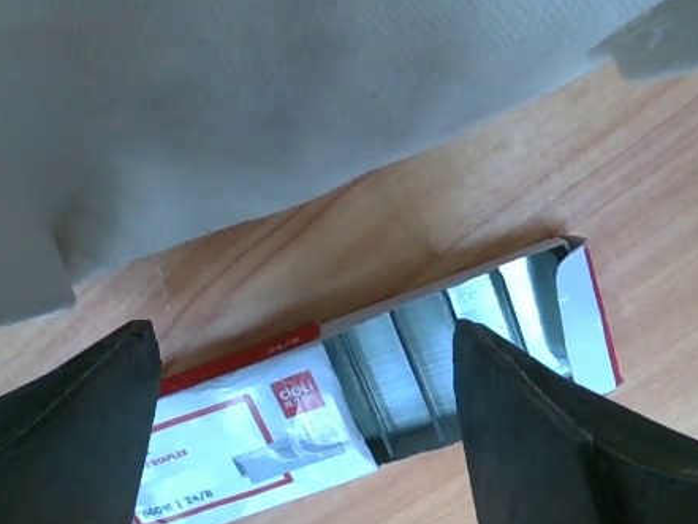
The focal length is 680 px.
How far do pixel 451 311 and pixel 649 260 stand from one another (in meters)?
0.049

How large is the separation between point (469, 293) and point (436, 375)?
2.1 centimetres

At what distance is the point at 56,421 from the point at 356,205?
8.5 centimetres

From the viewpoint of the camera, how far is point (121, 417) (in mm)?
117

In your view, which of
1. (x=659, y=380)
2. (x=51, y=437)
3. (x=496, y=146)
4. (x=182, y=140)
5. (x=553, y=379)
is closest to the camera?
(x=51, y=437)

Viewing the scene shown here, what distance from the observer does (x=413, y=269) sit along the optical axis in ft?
0.528

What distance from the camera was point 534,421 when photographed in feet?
0.313

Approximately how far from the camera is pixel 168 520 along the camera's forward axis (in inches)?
6.66

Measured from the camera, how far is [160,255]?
0.156m

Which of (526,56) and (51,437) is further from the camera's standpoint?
(526,56)

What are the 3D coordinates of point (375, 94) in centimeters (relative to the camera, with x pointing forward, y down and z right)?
(12.9, -3.2, 0.5)

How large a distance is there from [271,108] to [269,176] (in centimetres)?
1.7

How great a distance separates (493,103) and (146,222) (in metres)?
0.076

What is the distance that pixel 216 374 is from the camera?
0.520 feet

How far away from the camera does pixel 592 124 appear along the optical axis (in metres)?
0.152

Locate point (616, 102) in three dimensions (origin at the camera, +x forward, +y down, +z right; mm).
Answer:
(151, -35, 58)

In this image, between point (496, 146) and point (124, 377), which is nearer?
point (124, 377)

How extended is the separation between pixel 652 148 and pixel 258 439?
0.112m

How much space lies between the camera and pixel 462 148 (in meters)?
0.152

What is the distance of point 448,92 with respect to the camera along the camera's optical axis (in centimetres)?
13.1

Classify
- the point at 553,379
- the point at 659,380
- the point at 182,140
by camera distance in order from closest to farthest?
the point at 553,379 → the point at 182,140 → the point at 659,380

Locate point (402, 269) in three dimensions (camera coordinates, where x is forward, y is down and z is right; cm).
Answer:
(16.1, 0.2, 1.2)

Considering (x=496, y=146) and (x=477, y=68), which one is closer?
(x=477, y=68)
